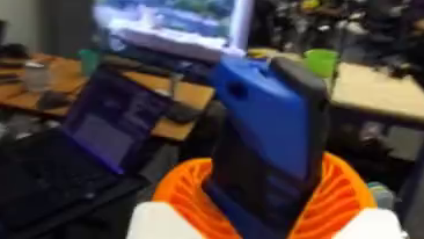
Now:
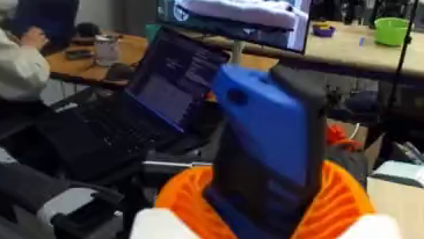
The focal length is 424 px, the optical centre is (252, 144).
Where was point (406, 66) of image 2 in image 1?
[334, 97]
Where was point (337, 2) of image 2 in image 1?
[271, 27]
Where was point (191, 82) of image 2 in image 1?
[131, 124]
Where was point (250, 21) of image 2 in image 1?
[189, 55]
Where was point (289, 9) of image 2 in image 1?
[226, 46]
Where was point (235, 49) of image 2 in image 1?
[173, 79]
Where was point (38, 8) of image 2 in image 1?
out of view
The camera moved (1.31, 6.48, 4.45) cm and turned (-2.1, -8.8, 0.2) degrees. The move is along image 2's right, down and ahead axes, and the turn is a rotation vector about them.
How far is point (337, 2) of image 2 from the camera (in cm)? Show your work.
In image 1: (271, 27)
Lens distortion: small
With the camera's turn undone = (271, 27) rotated by (2.1, 8.8, -0.2) degrees = (337, 7)
Disparity in y = 7 - 2 = 5 px, too small to triangulate
Estimated depth ≈ 500.9 cm
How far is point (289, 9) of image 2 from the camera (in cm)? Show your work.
In image 1: (226, 46)
Lens distortion: small
With the camera's turn undone = (226, 46) rotated by (2.1, 8.8, -0.2) degrees = (291, 29)
Disparity in y = 29 - 9 = 20 px
Pixels from centre = 29 - 144 = -115 px
Depth = (focal length · move down - pixels from centre · move ahead) / disparity = (424 · 6.48 - (-115) · 4.45) / 20 = (2747.52 - (-511.75)) / 20 = 3259.27 / 20 = 163.0 cm
